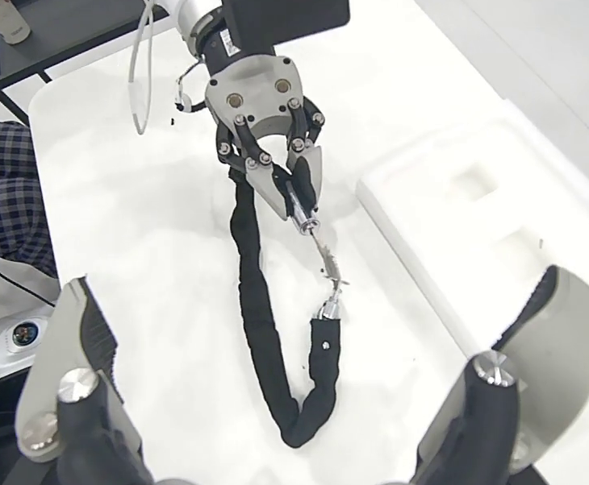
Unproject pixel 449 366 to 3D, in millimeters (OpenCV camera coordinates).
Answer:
(156, 126, 382)

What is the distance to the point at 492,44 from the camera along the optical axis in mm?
1250

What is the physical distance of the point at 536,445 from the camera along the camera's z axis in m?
0.076

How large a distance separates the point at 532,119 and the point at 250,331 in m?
1.140

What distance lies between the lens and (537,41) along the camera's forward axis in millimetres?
1239

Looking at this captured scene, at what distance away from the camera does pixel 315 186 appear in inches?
12.14

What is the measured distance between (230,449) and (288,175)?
274mm

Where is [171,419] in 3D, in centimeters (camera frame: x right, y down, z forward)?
(-12.9, 18.3, 39.3)

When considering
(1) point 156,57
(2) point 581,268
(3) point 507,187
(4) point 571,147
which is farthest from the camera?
(4) point 571,147

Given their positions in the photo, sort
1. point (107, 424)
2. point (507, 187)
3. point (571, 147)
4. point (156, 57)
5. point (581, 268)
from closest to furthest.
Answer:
point (107, 424), point (581, 268), point (507, 187), point (156, 57), point (571, 147)

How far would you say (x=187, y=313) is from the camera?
0.434m

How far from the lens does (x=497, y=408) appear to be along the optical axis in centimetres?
7.4

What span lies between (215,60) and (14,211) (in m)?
0.508

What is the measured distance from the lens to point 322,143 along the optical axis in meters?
0.501

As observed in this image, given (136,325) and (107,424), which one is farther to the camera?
(136,325)

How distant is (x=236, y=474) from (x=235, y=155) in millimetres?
301

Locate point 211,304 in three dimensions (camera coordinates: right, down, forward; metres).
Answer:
(-0.095, 0.070, 0.435)

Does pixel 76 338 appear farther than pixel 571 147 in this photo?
No

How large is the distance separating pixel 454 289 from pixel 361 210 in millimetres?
143

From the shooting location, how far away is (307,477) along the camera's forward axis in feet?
1.175

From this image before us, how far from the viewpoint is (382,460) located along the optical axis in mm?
356

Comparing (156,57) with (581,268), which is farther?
(156,57)
